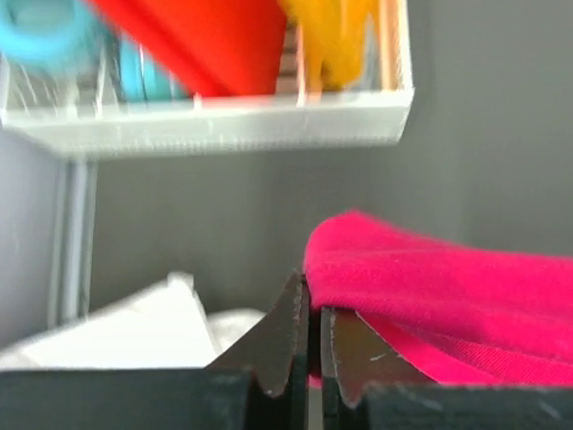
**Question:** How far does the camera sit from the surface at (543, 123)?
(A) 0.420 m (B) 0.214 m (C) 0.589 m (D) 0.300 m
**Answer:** (A)

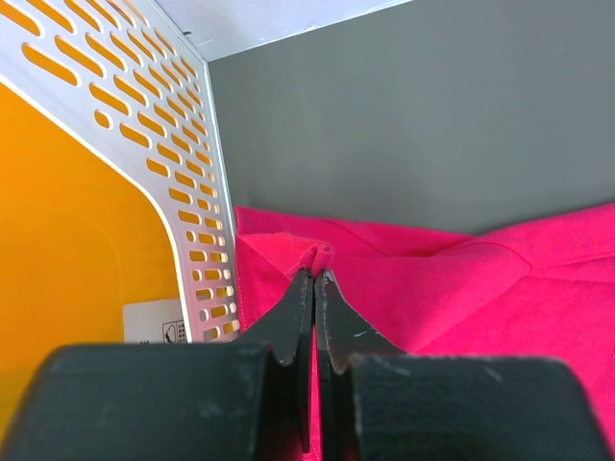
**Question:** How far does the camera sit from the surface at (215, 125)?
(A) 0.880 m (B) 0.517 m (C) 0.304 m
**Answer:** (C)

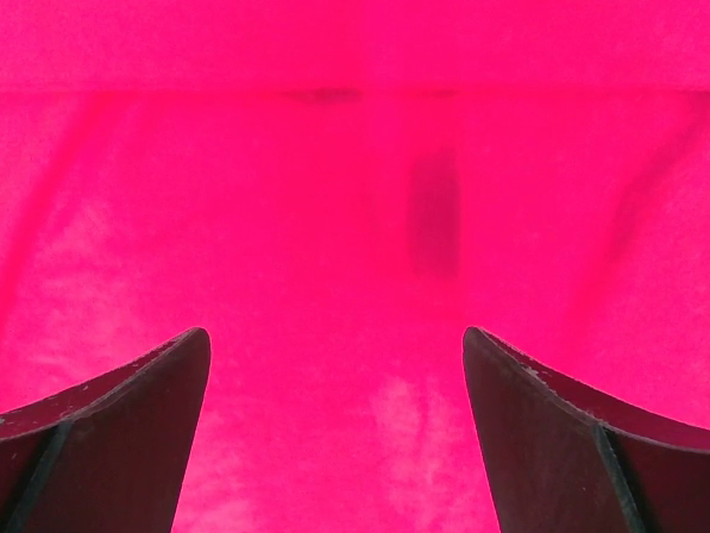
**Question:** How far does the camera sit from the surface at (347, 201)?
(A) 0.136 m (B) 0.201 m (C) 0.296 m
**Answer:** (B)

